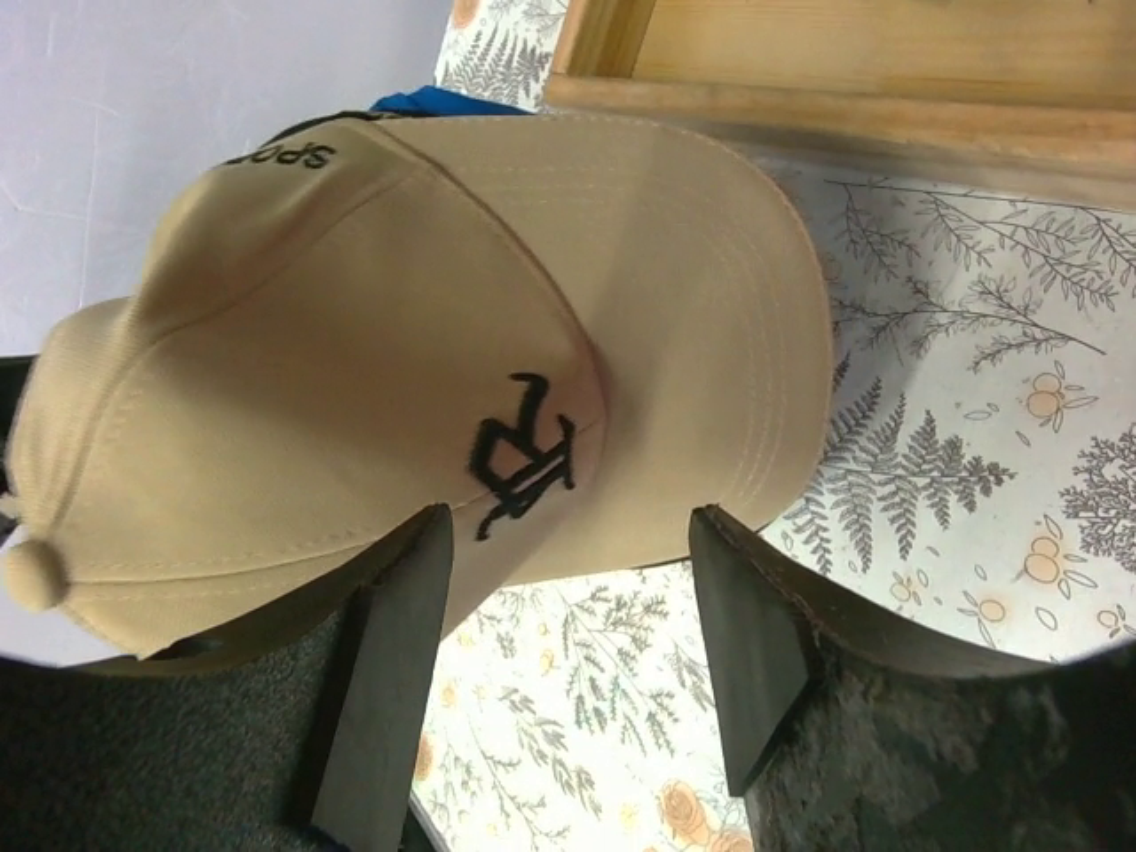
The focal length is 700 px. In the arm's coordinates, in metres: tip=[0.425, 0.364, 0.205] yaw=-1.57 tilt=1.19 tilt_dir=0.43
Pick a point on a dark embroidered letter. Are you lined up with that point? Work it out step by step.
Dark embroidered letter: pixel (524, 453)
Where the gripper would land, going straight down: (919, 522)
Offset right in the picture ~ -0.031 m
Offset up in the picture ~ 0.018 m
Picture right, in the arm's axes = (cos(yaw), sin(yaw)) = (cos(-1.57), sin(-1.57)) = (0.001, -1.000)
Picture up, in the arm's axes = (-sin(yaw), cos(yaw)) = (1.000, 0.001)
Move = offset right * picture right + offset up * picture up = -0.031 * (0.001, -1.000) + 0.018 * (1.000, 0.001) = (0.018, 0.031) m
New position = tip + move = (0.425, 0.364) + (0.018, 0.031) = (0.443, 0.395) m
Distance to move = sqrt(0.018**2 + 0.031**2) = 0.036 m
Lined up (within 0.02 m)? 0.036 >= 0.02, so no
